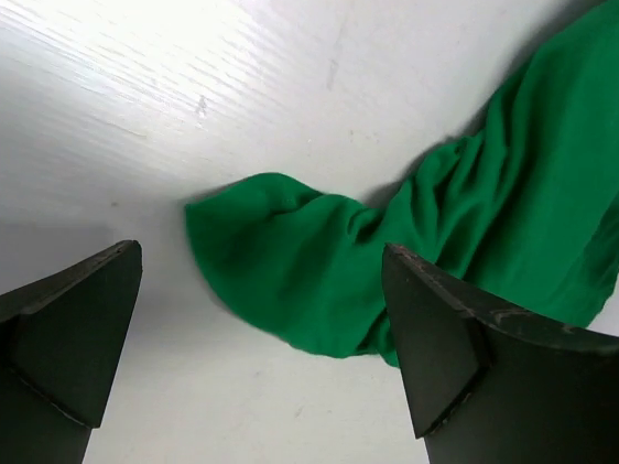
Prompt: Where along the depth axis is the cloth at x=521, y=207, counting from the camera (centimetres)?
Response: 23.7 cm.

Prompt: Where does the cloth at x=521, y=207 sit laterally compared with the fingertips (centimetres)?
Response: Right by 14.1 cm.

